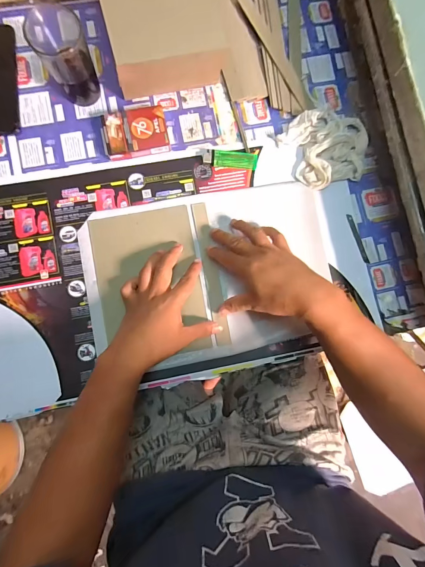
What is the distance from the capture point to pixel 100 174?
0.423 m

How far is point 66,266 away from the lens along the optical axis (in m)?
0.409

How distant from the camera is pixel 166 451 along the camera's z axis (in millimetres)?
417

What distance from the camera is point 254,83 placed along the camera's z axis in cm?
44.2

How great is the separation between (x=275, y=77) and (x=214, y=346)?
42.2cm

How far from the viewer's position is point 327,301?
0.321 metres

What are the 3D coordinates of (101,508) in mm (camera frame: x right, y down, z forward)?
(-112, 228, 292)

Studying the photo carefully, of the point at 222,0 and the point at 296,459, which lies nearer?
the point at 296,459

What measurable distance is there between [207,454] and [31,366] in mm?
274

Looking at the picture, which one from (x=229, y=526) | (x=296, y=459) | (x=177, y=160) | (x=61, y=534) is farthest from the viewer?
(x=177, y=160)

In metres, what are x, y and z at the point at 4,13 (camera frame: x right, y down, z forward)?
(-0.310, -0.401, 0.428)

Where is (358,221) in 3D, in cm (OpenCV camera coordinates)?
(22.6, -9.5, 44.4)

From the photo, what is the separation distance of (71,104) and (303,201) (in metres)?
0.378

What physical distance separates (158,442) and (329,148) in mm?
510

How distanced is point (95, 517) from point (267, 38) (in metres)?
0.670

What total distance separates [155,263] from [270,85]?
1.087 feet

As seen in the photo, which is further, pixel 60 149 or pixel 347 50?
pixel 347 50

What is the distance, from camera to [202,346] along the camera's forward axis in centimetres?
40.9

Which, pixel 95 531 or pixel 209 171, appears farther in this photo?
pixel 209 171

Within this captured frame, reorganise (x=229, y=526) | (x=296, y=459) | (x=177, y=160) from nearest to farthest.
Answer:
(x=229, y=526), (x=296, y=459), (x=177, y=160)

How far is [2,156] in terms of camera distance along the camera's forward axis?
0.417 meters

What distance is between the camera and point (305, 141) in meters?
0.443

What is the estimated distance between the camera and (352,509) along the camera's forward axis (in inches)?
11.80
